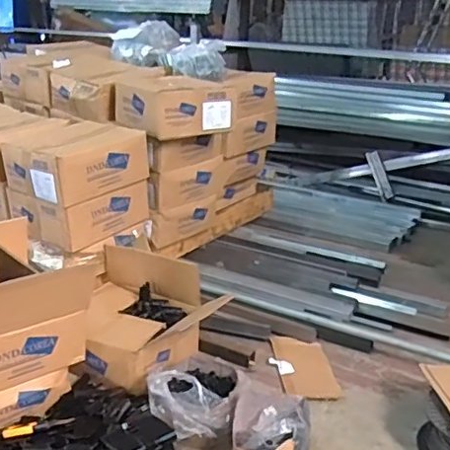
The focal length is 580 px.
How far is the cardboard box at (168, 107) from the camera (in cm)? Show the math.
Opposite edges: (114, 107), (236, 107)
Real size ≈ 38.7 cm
Apparent size = 236 - 114 = 122 px
Distance from the camera = focal length × real size / apparent size = 580 × 38.7 / 122 = 184.0 cm
